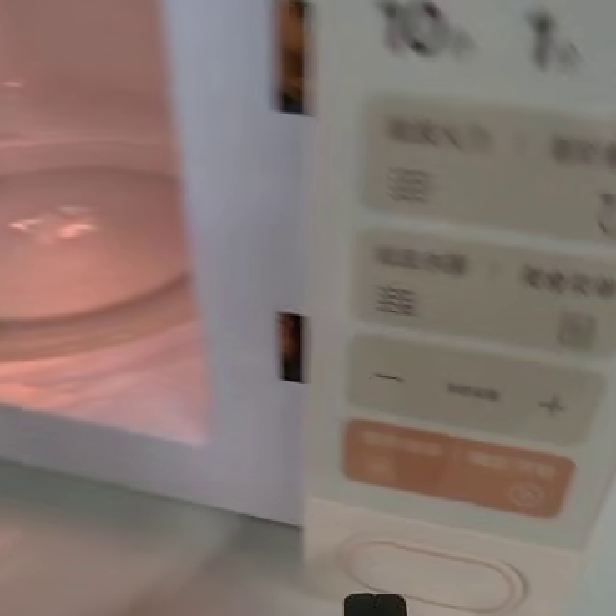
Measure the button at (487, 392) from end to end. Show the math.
Physical size: about 6.2 cm
Opposite edges: (350, 369), (594, 410)
Apparent size = sqrt((594 - 350)^2 + (410 - 369)^2) = 247 px
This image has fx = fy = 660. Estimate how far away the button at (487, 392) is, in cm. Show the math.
Distance = focal length * physical size / apparent size = 660 * 6.2 / 247 = 16.6 cm
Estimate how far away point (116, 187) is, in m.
0.414
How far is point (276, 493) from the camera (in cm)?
22.8
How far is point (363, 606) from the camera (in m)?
0.156
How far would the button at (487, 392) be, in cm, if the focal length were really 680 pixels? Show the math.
Distance = focal length * physical size / apparent size = 680 * 6.2 / 247 = 17.1 cm
